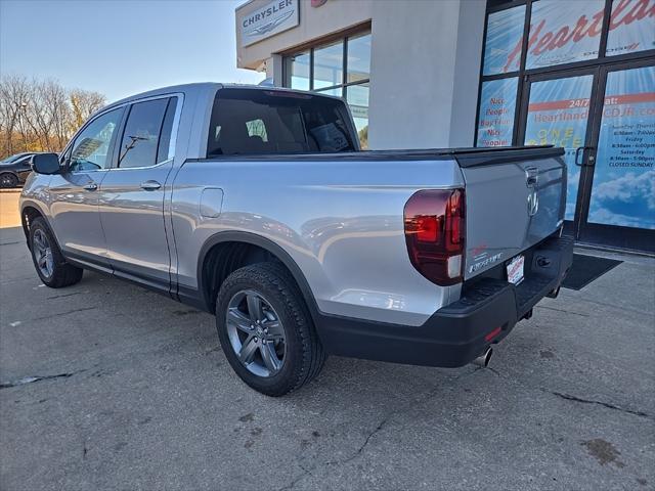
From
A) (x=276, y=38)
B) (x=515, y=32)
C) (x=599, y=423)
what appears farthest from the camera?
(x=276, y=38)

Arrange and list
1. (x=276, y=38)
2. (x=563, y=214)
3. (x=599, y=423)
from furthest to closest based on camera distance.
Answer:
(x=276, y=38) > (x=563, y=214) > (x=599, y=423)

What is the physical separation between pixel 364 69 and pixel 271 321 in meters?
8.54

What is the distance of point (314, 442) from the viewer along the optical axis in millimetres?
2305

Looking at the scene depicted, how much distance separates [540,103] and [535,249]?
516 cm

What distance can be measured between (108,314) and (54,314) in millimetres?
517

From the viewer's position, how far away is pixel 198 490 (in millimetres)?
1984

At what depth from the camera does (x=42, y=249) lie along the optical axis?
497cm

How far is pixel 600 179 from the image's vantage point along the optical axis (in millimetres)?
6465

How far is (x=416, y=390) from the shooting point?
279 centimetres

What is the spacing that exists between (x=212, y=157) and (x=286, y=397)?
64.6 inches

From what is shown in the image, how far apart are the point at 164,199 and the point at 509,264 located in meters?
2.24

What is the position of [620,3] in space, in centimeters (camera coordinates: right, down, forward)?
(404, -334, 611)

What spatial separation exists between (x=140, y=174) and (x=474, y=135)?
621cm

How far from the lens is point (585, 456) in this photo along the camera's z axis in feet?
7.10

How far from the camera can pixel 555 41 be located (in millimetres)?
6789

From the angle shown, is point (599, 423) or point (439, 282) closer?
point (439, 282)

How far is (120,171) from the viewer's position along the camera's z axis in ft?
11.6

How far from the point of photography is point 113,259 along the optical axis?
12.2 ft

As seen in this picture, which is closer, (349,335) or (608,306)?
(349,335)

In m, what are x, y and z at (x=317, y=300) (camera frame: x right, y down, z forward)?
(-0.05, 0.28, 2.26)

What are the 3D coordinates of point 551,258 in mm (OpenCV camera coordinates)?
(1426, 82, 2828)

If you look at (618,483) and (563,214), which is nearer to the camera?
(618,483)
